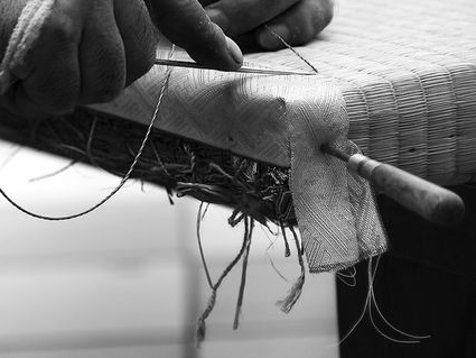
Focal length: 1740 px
What width must the gripper clear to close on the wooden tool handle at (411, 191)?

1.5 cm.

I'd like the distance from the camera to the wooden tool handle at (411, 191).

79.0 cm.

How far does the long sewing needle at (238, 70) lie from the point of view of this shot?

92.8 cm.

